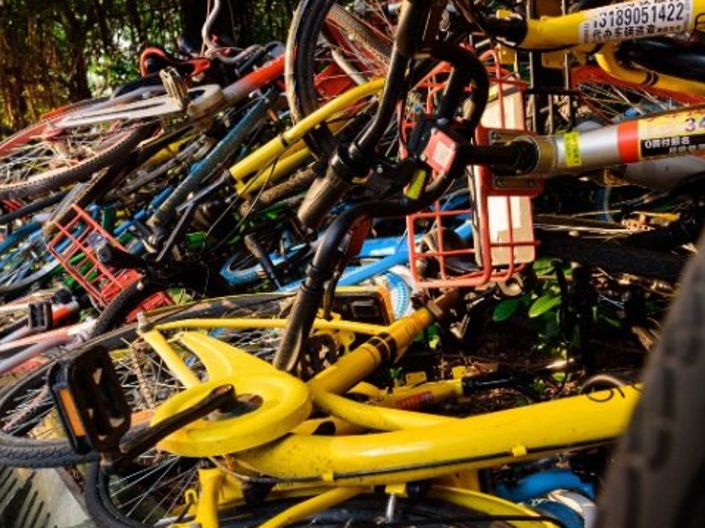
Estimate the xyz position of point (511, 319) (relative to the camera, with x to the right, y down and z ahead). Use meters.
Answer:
(0.70, 0.25, 3.52)

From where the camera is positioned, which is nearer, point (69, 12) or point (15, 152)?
point (15, 152)

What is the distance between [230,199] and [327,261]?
2176 mm

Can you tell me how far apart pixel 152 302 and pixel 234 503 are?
2.30m

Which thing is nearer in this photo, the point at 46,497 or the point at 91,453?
the point at 91,453

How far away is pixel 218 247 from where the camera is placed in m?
3.97

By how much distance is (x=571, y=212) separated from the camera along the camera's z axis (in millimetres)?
3803

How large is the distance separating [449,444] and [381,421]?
24cm

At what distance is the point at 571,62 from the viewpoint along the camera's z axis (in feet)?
8.85

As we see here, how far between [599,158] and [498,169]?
26 cm

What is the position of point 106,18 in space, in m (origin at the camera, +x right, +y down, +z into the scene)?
(-2.80, -2.80, 9.05)

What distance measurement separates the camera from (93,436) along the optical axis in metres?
1.41

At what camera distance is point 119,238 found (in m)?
4.45

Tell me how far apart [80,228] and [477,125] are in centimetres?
290

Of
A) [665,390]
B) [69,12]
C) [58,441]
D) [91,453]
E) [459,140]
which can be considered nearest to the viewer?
[665,390]

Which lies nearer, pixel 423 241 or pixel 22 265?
pixel 423 241

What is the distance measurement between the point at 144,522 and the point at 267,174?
1525 millimetres

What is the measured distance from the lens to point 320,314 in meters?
2.41

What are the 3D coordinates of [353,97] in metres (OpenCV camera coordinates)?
(0.00, -0.60, 2.89)

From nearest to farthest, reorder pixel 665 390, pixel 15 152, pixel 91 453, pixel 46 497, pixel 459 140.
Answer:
1. pixel 665 390
2. pixel 91 453
3. pixel 459 140
4. pixel 46 497
5. pixel 15 152

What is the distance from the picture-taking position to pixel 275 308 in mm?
2910

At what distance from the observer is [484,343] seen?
12.1 feet

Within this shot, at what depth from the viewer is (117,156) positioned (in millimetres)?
4064
